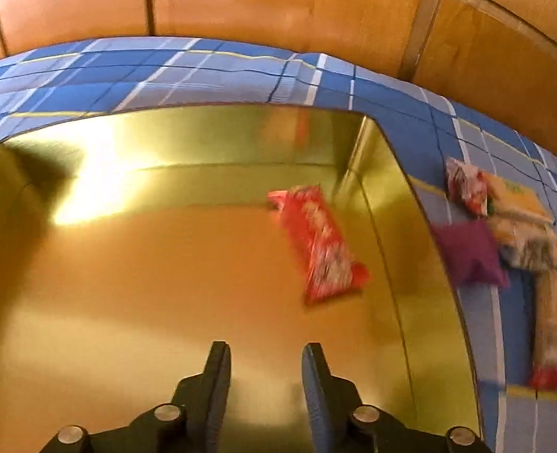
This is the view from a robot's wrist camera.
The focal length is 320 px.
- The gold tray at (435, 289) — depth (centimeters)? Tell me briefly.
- Close to 13.7 centimeters.
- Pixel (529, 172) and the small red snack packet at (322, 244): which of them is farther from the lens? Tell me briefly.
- Looks like pixel (529, 172).
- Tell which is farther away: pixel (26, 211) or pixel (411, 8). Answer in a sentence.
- Pixel (411, 8) is deeper.
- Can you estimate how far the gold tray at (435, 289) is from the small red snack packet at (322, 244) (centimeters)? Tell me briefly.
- About 6.6 centimeters apart.
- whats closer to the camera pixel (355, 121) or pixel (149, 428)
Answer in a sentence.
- That would be pixel (149, 428).
